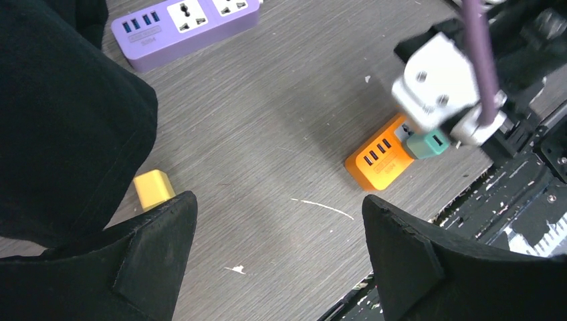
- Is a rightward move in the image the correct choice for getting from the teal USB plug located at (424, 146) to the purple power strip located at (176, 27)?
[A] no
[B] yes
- A
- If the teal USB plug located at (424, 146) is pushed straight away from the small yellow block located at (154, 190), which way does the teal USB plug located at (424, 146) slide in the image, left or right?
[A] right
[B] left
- A
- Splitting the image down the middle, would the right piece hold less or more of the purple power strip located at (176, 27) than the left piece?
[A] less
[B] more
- A
